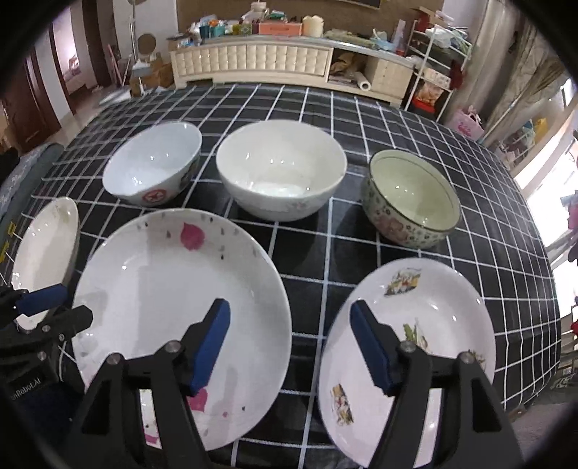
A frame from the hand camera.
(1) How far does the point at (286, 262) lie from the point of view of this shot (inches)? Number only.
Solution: 7.2
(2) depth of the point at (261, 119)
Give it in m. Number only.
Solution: 0.289
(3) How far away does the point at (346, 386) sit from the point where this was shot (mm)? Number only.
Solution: 130
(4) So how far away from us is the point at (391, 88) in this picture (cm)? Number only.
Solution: 112.4
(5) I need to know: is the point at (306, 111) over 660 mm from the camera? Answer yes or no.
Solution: no
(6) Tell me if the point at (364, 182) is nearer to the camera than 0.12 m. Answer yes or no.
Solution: no
